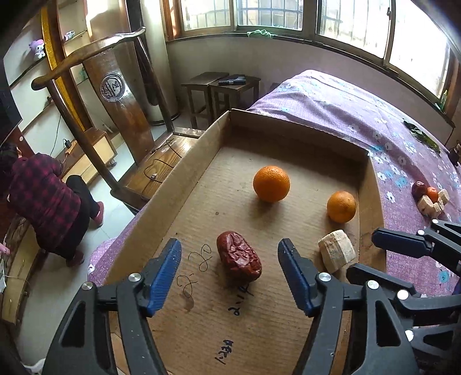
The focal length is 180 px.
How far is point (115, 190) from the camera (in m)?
0.56
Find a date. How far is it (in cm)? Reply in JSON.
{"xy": [239, 256], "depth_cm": 12.3}
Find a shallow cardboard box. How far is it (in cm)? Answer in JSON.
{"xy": [184, 184], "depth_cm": 18.0}
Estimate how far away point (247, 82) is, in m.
1.14
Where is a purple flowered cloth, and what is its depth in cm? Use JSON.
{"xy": [340, 109], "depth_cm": 31.1}
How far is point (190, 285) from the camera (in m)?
0.13
